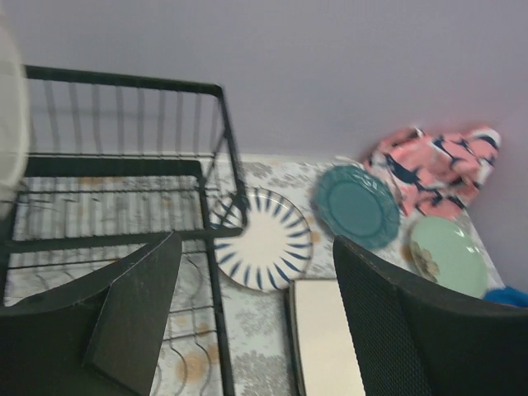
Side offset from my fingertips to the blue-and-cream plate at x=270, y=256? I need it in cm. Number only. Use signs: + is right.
2.3
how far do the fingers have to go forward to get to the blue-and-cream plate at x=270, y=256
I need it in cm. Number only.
21.5
